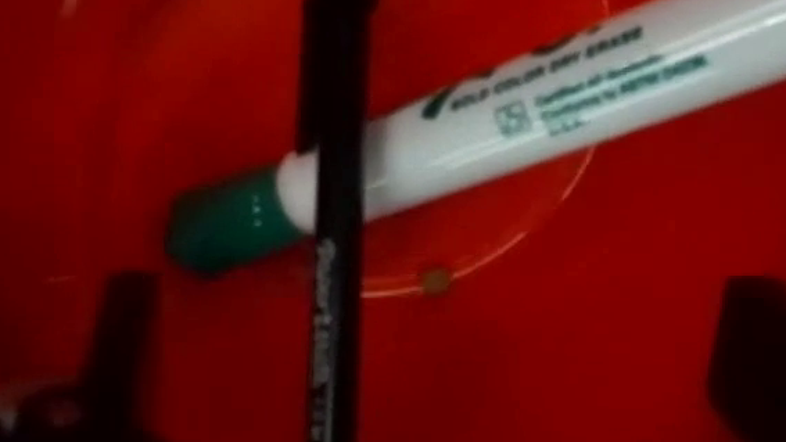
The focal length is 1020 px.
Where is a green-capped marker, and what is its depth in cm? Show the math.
Position in the image: (232, 227)
Endpoints: (216, 185), (243, 262)
Apparent size = sqrt((243 - 216)^2 + (262 - 185)^2) = 82 px
Actual size ≈ 1.5 cm
Depth = focal length * actual size / apparent size = 1020 * 1.5 / 82 = 18.7 cm
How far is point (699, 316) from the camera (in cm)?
16.8
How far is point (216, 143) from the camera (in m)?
0.205
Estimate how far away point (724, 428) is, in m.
0.155
